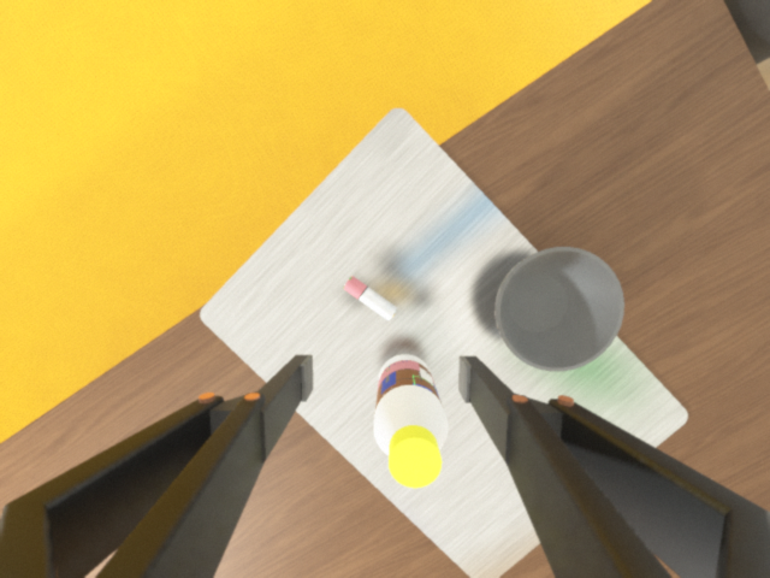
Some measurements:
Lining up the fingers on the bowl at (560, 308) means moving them 15.6 centimeters right and 1.1 centimeters up.
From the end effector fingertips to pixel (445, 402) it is 15.8 centimeters.
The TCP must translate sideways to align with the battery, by 1.4 centimeters left.
